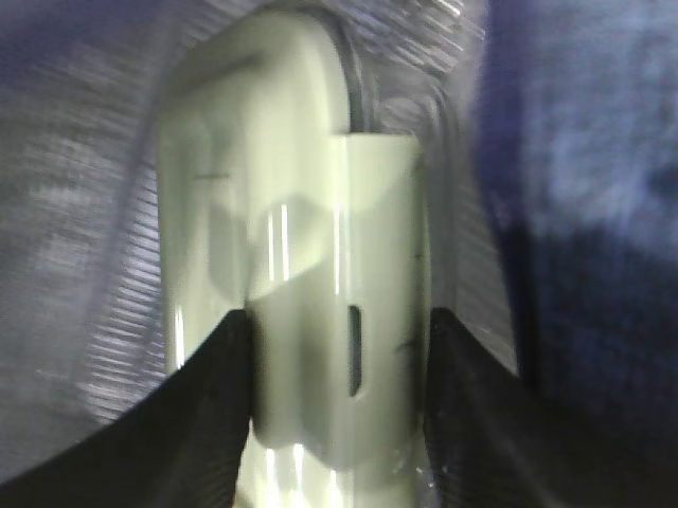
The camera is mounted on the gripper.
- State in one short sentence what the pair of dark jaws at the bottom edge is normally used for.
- They are used for gripping and holding objects.
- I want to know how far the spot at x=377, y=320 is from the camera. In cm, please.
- Around 9.6 centimeters
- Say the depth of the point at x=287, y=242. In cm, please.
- Around 10.1 centimeters
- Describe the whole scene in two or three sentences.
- A glossy, pale green object with rounded edges is seen close up, with two dark gripper fingers on either side of its lower part. Dark blue, textured fabric fills the right side, and a blurry greyish surface lies on the left.
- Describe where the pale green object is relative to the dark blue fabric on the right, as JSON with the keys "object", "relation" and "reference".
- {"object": "pale green object", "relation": "to the left of", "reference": "dark blue fabric"}
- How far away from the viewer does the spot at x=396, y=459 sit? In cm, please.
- Around 10.0 centimeters
